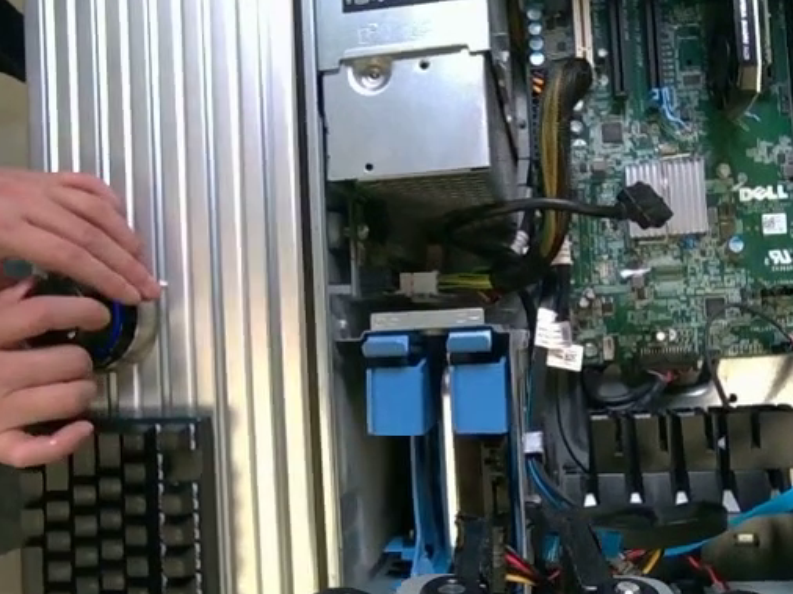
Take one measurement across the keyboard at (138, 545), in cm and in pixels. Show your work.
True span ≈ 12.4 cm
Edge pixels: (23, 549), (214, 543)
Span in the image = √((214 − 23)² + (549 − 543)²) = 191 px
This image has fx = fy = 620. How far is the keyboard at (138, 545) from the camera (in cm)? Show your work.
Depth = focal length × true span ÷ span in the image = 620 × 12.4 ÷ 191 = 40.3 cm
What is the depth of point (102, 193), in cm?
39.6
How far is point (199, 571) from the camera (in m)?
0.39
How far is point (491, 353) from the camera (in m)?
0.24
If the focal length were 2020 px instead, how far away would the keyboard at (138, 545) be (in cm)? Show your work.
Depth = focal length × true span ÷ span in the image = 2020 × 12.4 ÷ 191 = 131.1 cm
